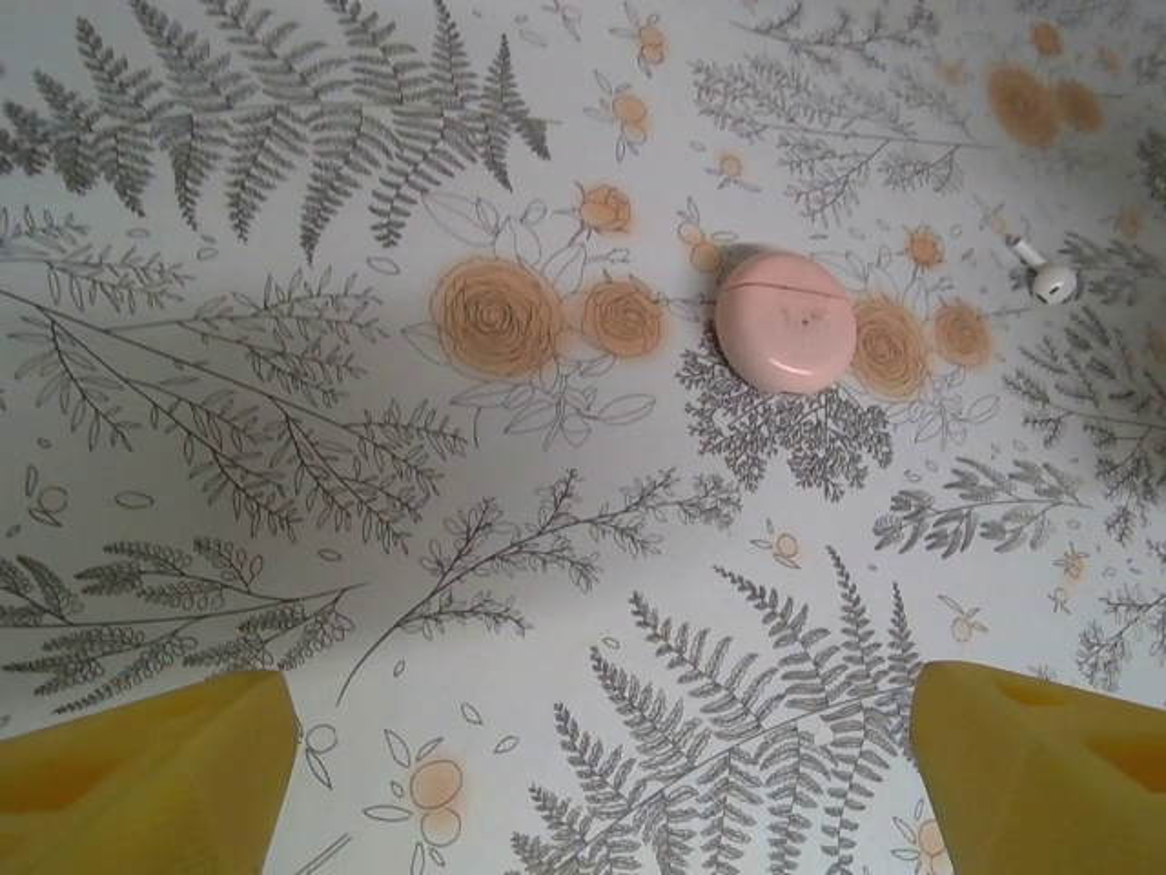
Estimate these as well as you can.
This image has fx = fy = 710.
Is the horizontal gap from the earbud at column 1059, row 283 to the left edge bigger than half the image width?
[1] yes
[2] no
[1]

For the earbud at column 1059, row 283 to come early in a sideways sweep across the picture, which side should the sweep start on, right or left?
[1] left
[2] right
[2]

